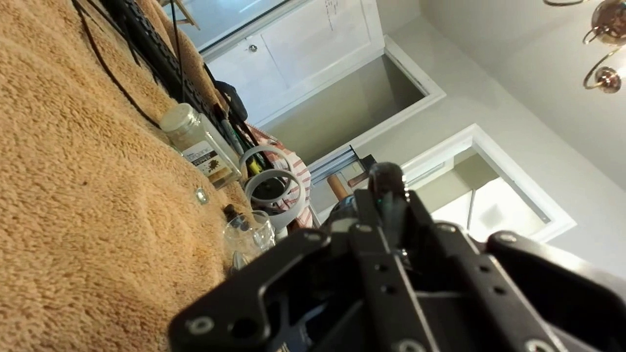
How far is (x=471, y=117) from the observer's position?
3330 mm

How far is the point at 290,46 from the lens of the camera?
3.708 m

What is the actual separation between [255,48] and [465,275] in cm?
382.0

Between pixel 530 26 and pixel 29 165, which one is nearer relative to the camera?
pixel 29 165

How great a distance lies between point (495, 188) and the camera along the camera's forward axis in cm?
377.8

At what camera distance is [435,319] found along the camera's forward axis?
8.8 cm

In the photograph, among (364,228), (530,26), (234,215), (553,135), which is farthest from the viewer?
(553,135)

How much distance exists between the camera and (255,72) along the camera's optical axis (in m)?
3.758

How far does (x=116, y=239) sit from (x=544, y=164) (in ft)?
10.903

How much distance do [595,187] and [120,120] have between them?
10.821 feet

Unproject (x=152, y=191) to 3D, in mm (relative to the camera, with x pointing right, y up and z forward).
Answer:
(-133, -11, 291)

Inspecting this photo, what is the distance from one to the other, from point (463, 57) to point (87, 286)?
4.121 metres

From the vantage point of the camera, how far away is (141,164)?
0.297 meters

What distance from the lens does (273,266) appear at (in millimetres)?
105

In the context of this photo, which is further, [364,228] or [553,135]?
[553,135]

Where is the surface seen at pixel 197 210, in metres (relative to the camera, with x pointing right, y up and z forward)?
(-0.117, -0.033, 0.353)

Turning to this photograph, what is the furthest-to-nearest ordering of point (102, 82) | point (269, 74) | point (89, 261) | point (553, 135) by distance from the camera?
1. point (269, 74)
2. point (553, 135)
3. point (102, 82)
4. point (89, 261)

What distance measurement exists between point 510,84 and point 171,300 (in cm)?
367.1

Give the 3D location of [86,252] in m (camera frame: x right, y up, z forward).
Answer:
(-0.117, -0.038, 0.182)

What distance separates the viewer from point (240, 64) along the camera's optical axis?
12.019 feet

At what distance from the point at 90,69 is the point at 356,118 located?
420.8 cm

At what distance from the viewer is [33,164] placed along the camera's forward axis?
185mm

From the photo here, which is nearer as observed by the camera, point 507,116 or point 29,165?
point 29,165
